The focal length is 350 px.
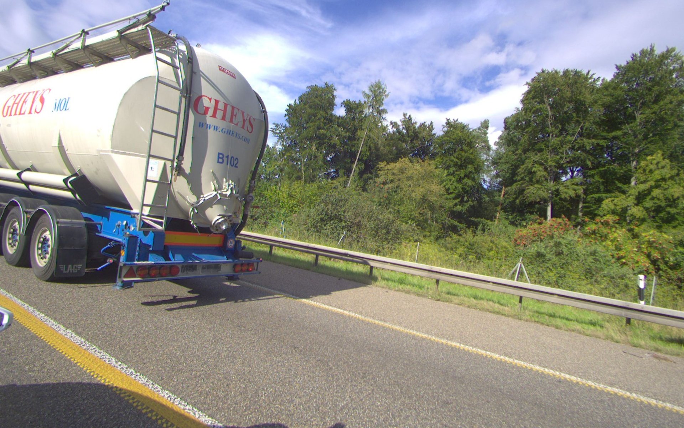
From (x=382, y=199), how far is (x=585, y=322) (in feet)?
51.8

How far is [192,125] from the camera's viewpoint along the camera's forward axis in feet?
15.0

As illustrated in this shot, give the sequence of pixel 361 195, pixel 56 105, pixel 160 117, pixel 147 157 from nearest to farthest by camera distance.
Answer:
pixel 160 117 → pixel 147 157 → pixel 56 105 → pixel 361 195

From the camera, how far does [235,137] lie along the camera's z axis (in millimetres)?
5080

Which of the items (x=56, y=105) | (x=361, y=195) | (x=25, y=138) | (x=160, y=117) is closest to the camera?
(x=160, y=117)

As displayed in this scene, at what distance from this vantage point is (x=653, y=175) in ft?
79.5

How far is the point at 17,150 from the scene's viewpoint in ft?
21.2

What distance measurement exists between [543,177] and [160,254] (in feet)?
160

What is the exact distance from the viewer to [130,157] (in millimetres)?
4635

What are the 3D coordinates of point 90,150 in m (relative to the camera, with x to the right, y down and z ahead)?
(-3.61, -1.01, 5.01)

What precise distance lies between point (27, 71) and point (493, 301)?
447 inches

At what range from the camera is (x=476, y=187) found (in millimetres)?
55681

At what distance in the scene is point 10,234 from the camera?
627 centimetres

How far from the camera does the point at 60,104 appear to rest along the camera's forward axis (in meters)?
5.32

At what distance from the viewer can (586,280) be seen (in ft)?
43.9

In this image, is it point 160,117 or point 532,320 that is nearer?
point 160,117

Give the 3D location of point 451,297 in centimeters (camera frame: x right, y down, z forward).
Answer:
(283, 186, 922)

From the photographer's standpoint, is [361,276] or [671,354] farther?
[361,276]

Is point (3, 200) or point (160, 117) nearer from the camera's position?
point (160, 117)

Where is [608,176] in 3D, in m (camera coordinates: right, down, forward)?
(36.53, -6.23, 48.45)

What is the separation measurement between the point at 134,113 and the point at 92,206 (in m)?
2.09

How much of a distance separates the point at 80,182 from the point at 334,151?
65029 mm

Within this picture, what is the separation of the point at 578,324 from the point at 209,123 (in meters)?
8.25
